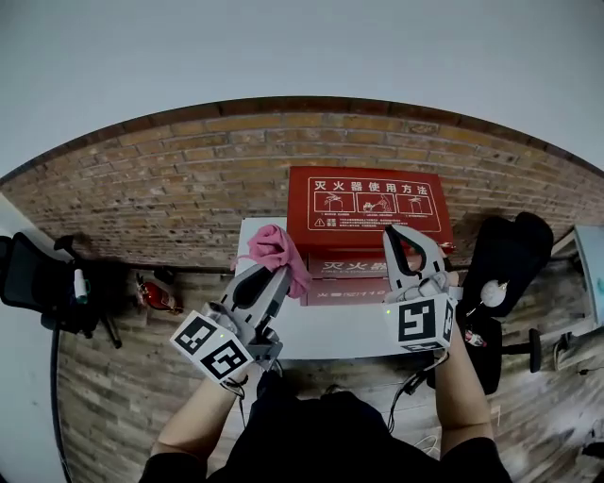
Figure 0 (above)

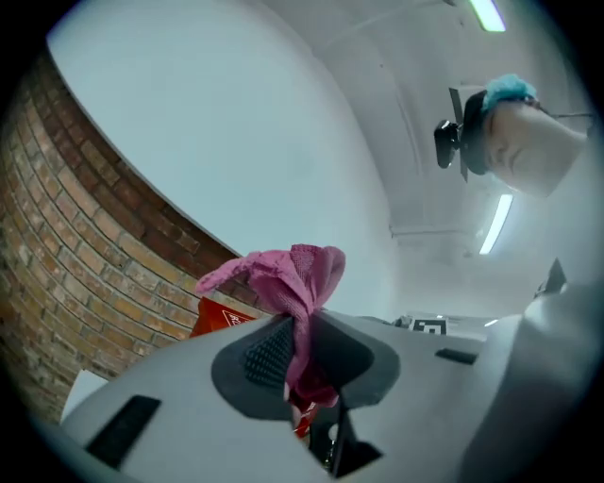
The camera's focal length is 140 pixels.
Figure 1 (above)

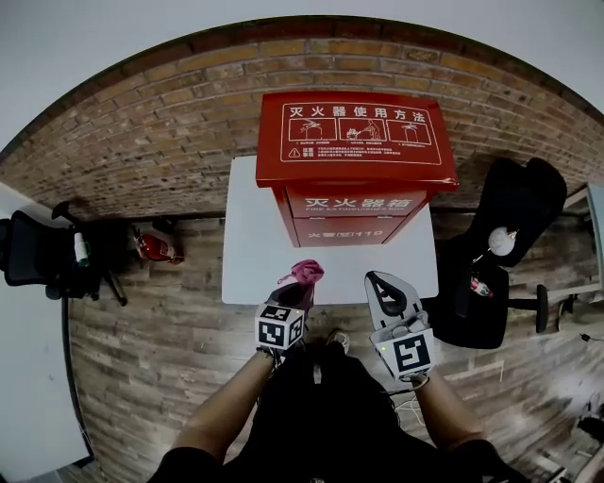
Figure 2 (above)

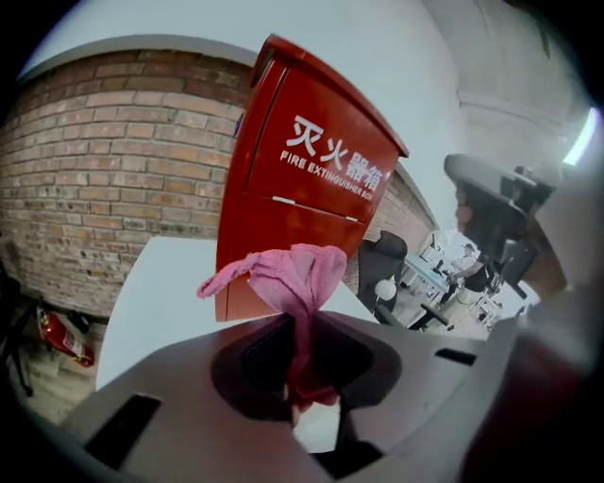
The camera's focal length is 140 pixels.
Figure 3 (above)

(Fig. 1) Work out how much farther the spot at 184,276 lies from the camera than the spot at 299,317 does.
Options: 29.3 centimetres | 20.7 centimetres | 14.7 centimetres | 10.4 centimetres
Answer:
29.3 centimetres
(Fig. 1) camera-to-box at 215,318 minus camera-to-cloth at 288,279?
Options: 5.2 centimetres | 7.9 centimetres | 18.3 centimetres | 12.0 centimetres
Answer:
12.0 centimetres
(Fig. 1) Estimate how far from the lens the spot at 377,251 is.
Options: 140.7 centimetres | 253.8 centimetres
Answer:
140.7 centimetres
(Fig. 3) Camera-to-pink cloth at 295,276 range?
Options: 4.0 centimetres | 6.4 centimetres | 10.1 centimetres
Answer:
10.1 centimetres
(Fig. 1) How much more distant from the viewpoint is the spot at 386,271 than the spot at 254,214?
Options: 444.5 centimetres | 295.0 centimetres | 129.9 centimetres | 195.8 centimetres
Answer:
129.9 centimetres
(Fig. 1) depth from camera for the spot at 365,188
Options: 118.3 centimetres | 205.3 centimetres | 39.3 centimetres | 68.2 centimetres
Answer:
118.3 centimetres
